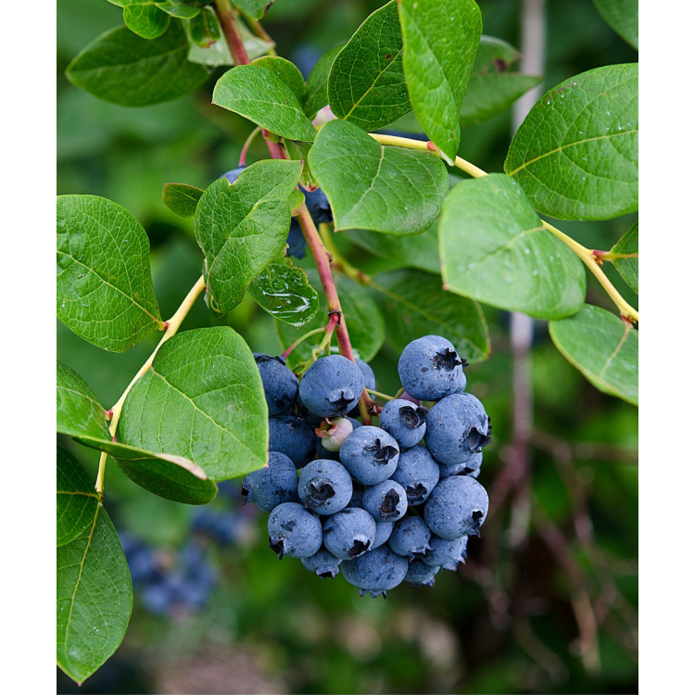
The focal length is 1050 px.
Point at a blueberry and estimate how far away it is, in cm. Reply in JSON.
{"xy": [431, 369], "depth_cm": 24.5}
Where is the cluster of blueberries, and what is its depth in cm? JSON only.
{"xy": [373, 469], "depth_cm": 23.3}
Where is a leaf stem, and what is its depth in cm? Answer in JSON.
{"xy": [560, 234], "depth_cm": 24.4}
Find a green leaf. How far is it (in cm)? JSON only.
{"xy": [91, 598], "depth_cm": 24.6}
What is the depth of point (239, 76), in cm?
23.7
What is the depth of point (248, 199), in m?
0.24
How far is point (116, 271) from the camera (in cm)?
25.2
